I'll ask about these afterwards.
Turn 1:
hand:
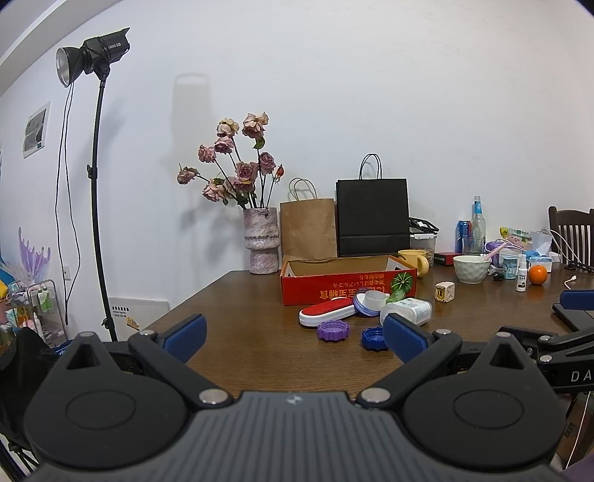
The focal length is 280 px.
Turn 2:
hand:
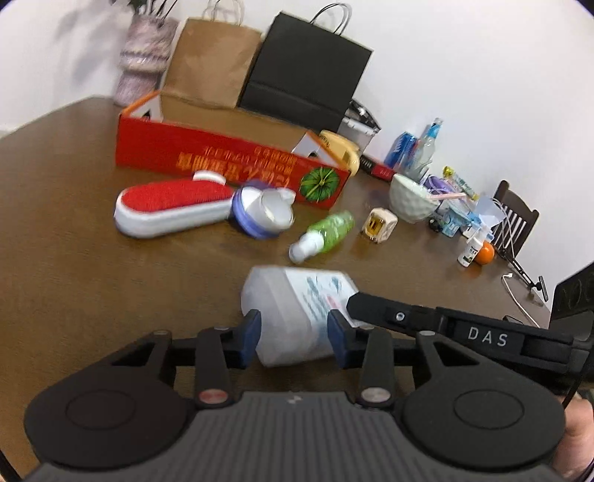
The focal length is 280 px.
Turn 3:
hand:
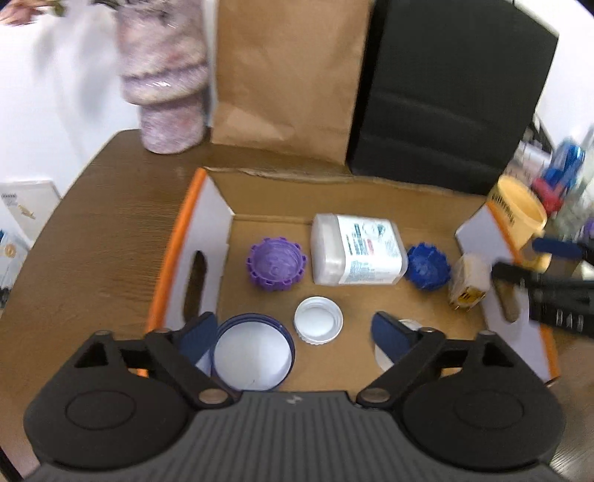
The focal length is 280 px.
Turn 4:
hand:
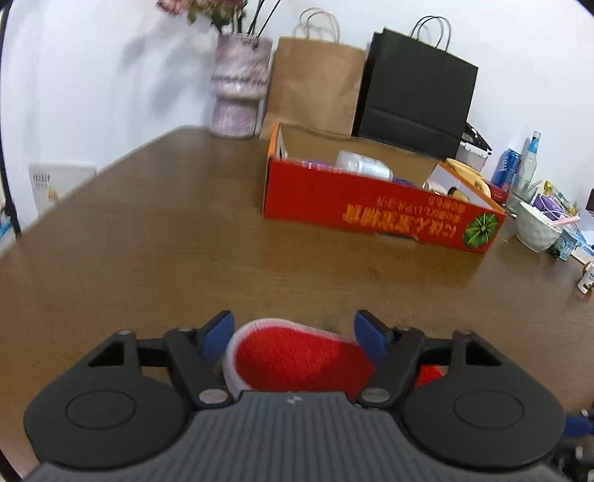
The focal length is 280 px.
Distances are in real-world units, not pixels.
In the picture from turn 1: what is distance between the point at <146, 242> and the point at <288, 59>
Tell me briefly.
Straight line: 105.2 centimetres.
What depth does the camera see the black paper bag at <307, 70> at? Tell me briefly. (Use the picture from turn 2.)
It's about 56.3 centimetres away.
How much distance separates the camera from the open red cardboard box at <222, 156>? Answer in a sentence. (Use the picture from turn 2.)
The open red cardboard box at <222, 156> sits about 32.9 centimetres away.
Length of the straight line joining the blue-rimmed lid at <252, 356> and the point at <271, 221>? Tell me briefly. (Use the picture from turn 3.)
Looks like 14.8 centimetres.
